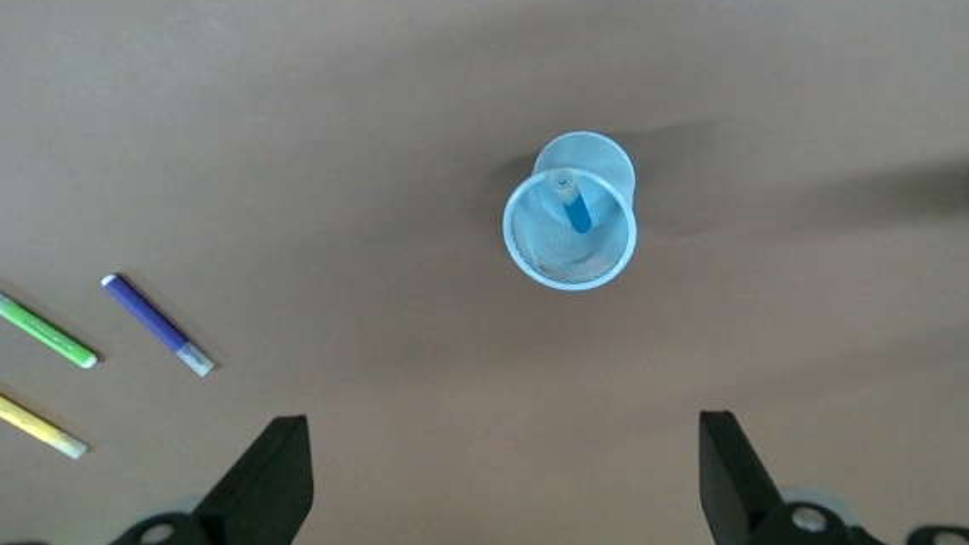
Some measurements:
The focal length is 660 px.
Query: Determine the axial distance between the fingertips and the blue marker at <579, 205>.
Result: About 35.2 cm.
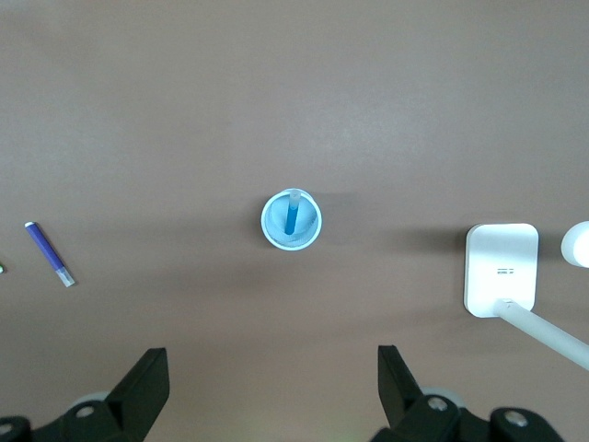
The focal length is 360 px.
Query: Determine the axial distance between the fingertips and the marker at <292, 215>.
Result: About 43.1 cm.
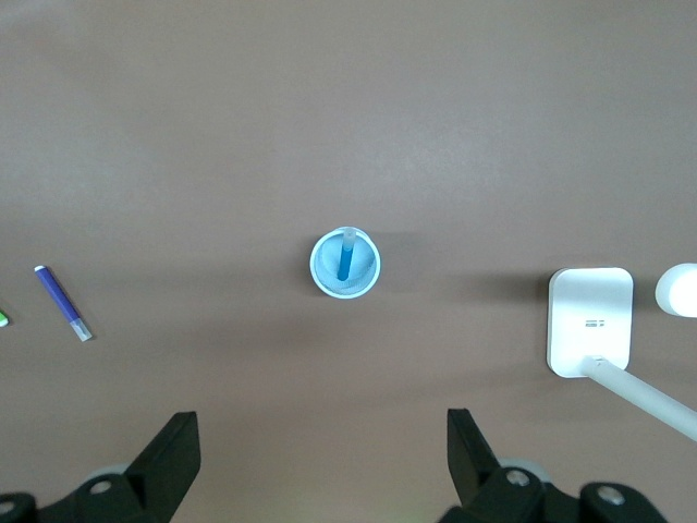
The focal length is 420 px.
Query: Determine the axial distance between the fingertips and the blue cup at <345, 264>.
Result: About 44.8 cm.
